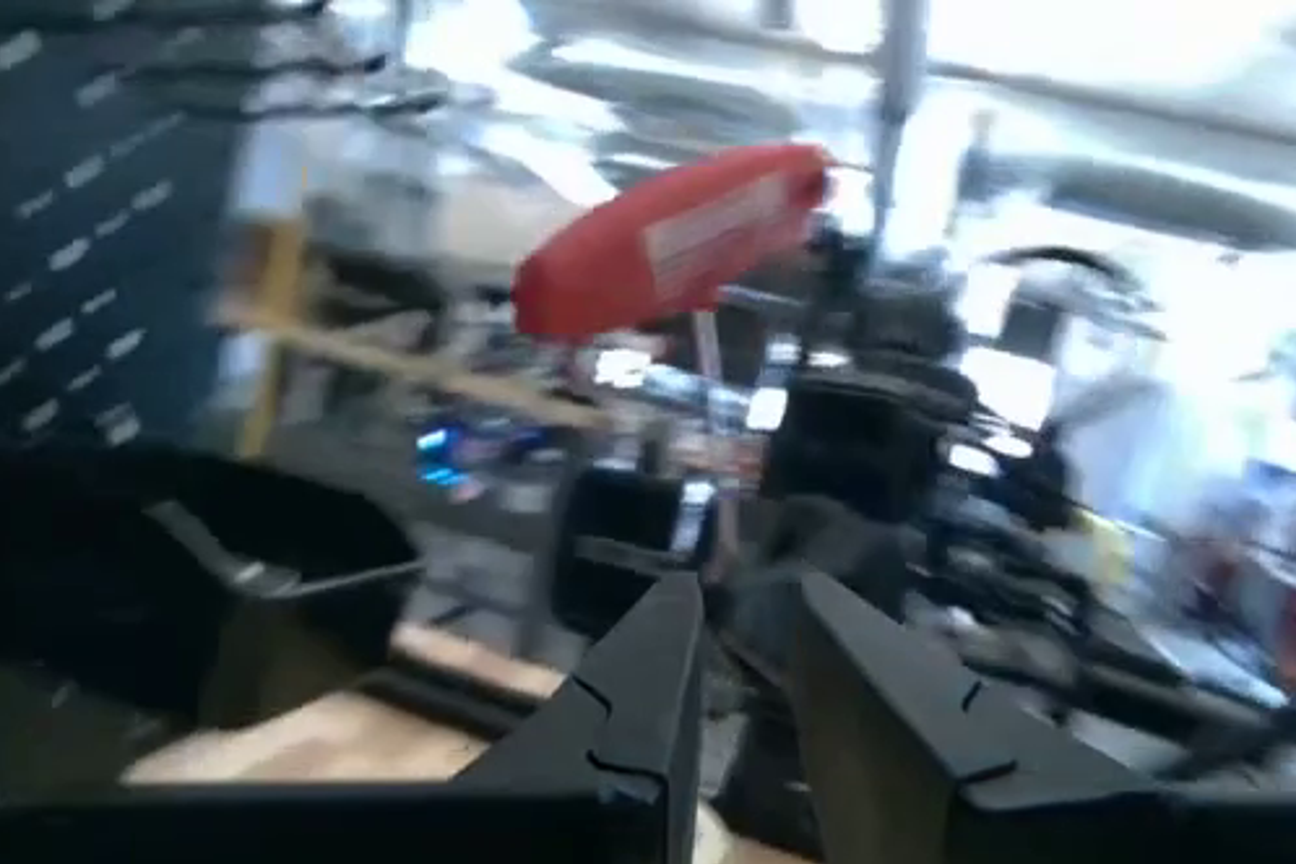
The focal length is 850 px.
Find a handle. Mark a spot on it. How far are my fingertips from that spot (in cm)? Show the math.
Where the fingertips would meet: at (762, 624), depth ≈ 11.0 cm
Handle: at (672, 238), depth ≈ 15.9 cm
Forward = object depth - fingertip depth = 15.9 - 11.0 = 4.9 cm
Right of the fingertips ≈ -1.2 cm
Down from the fingertips ≈ -6.4 cm
Distance = √(forward² + right² + down²) = √(4.9² + (-1.2)² + (-6.4)²) = 8.1 cm
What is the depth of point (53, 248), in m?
0.266
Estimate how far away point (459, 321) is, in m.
2.180
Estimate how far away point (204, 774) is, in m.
0.506
